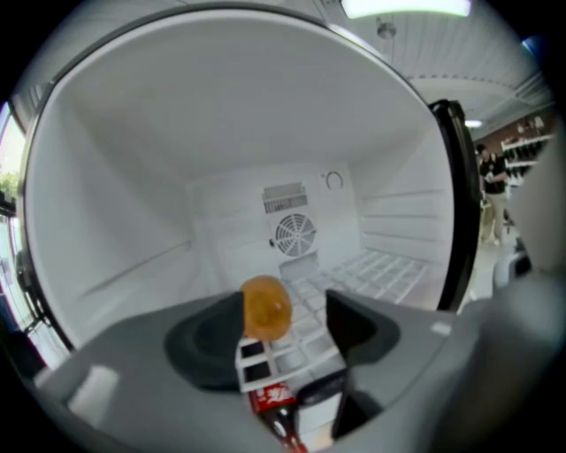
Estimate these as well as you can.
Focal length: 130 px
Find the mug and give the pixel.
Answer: I can't answer that: there isn't a mug in the photo.
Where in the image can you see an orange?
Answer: column 265, row 307
